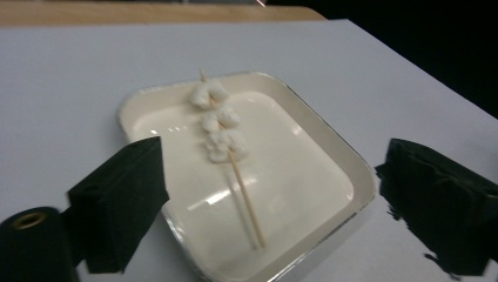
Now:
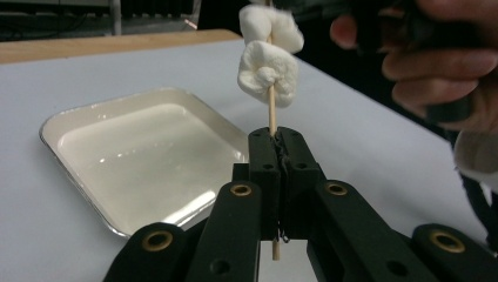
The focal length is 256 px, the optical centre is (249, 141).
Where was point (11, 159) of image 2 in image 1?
[83, 141]
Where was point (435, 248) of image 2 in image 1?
on the gripper
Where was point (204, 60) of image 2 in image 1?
[291, 42]
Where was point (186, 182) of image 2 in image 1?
[278, 203]
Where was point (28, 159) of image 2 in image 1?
[101, 144]
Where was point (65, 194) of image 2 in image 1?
hidden
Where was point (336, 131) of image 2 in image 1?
[452, 153]
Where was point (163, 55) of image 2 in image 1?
[247, 32]
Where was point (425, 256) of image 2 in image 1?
on the gripper
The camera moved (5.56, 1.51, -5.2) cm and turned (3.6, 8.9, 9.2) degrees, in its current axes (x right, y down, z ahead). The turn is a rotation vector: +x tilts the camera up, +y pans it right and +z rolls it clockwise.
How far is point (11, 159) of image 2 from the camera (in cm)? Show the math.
In image 1: (83, 141)
Lens distortion: small
Corrected for the turn = (83, 141) rotated by (-3.6, -8.9, -9.2) degrees = (22, 192)
Parallax in y = 192 - 159 = 33 px
Pixels from centre = 192 - 141 = 51 px
Depth = (focal length * move down - pixels from centre * move ahead) / parallax = (256 * 1.51 - 51 * (-5.2)) / 33 = (386.56 - (-265.2)) / 33 = 651.76 / 33 = 19.8 cm
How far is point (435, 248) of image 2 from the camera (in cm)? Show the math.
In image 1: it moves with the camera, so can't triangulate
Depth by eye: about 5.3 cm
